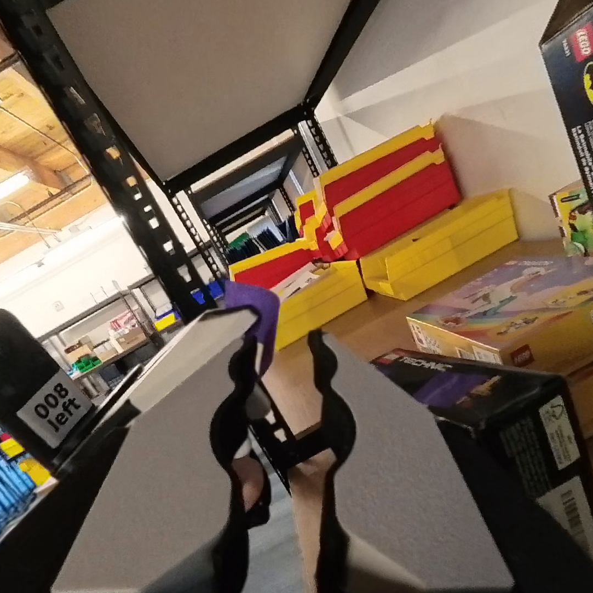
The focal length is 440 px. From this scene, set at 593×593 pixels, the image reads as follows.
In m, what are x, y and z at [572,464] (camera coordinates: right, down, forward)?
(0.110, 0.069, 0.168)

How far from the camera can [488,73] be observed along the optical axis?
866 millimetres

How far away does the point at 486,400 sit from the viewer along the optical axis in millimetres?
173

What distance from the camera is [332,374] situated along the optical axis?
0.364 feet

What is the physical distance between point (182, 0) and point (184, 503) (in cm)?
79.8

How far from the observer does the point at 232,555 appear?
6.5cm

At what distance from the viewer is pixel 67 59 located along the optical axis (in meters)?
0.440

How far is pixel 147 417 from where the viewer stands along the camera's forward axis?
0.093m

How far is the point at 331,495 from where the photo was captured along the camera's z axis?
7.3 centimetres

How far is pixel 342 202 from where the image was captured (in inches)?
41.74

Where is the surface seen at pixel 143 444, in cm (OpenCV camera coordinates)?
(-3.1, 3.1, 8.5)

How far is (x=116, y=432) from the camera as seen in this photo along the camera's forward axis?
0.088m

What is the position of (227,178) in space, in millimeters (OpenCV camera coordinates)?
(-330, -512, 2202)
